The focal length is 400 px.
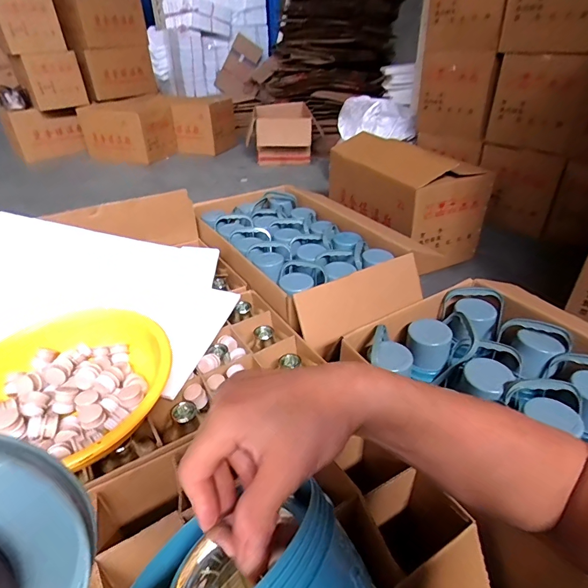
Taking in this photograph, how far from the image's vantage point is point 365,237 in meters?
1.238

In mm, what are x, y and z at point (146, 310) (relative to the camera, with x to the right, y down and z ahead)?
(-369, 41, 994)

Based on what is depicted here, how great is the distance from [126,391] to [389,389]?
0.601m

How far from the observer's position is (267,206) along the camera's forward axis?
4.764 feet

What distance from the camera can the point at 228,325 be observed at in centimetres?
93.4

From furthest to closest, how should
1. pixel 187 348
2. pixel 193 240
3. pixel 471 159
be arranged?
pixel 471 159
pixel 193 240
pixel 187 348

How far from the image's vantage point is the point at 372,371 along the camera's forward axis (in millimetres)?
245

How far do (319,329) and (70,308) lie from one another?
25.39 inches

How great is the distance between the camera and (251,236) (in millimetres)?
1261

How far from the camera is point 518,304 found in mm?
881

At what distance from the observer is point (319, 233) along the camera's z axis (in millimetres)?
1229

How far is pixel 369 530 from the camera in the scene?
0.570 meters

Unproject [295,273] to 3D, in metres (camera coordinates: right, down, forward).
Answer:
(0.005, -0.055, 1.079)

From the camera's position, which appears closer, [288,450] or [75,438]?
[288,450]

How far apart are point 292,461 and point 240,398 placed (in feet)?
0.149

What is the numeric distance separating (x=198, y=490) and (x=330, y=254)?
36.72 inches

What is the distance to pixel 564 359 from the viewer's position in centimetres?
76.4

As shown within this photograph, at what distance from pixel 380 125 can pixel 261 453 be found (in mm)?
2486

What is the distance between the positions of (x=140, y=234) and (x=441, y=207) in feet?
3.651

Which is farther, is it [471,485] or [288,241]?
[288,241]

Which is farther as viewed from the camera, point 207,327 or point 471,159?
point 471,159

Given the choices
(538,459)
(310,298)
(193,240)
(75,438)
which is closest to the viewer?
(538,459)

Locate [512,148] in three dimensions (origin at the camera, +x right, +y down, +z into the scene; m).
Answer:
(1.084, -0.722, 1.969)
